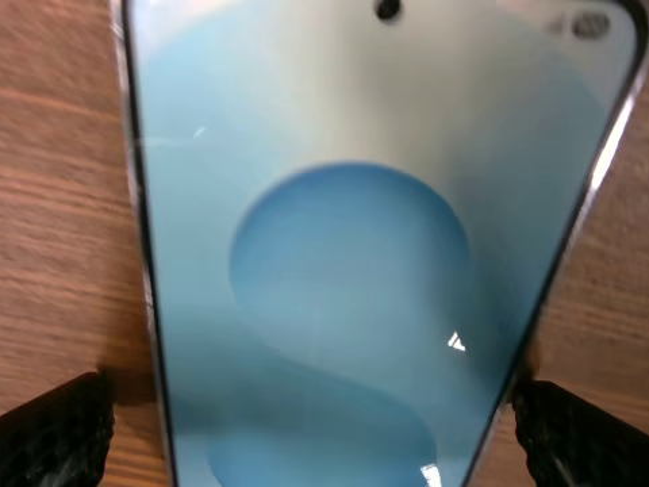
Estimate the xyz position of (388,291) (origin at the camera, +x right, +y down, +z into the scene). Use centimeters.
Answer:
(1.2, 0.9, 8.4)

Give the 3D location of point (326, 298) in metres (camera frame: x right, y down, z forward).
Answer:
(0.000, 0.011, 0.084)

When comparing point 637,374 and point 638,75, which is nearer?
point 638,75

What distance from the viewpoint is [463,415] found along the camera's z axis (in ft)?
0.332

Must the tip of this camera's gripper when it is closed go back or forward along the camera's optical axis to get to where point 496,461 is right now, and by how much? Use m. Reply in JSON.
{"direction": "forward", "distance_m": 0.018}

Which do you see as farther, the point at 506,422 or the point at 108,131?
the point at 506,422

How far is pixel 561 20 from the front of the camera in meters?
0.066

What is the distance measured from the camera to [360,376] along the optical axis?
9.4 centimetres

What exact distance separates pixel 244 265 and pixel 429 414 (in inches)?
2.19

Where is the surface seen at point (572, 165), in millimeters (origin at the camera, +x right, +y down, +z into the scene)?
(43, -13, 75)

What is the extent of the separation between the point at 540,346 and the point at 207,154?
0.080 meters

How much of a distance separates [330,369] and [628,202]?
66mm

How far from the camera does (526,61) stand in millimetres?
67

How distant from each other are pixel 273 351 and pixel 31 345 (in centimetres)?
5.3

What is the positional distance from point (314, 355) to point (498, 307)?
0.038m

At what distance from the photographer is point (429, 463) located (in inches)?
4.26

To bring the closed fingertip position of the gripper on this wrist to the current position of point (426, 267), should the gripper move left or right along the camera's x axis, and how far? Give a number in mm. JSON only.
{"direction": "right", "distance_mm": 20}

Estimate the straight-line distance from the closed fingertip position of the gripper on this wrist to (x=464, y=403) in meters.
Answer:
0.033

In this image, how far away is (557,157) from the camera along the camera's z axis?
0.074m

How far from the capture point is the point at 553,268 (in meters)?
0.085

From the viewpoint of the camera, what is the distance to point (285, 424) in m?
0.100

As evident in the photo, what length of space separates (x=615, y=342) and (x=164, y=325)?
97mm

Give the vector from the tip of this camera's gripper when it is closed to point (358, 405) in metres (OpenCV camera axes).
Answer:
(0.009, 0.002, 0.003)

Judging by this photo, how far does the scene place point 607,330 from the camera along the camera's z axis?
0.094 meters

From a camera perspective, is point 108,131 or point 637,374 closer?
point 108,131
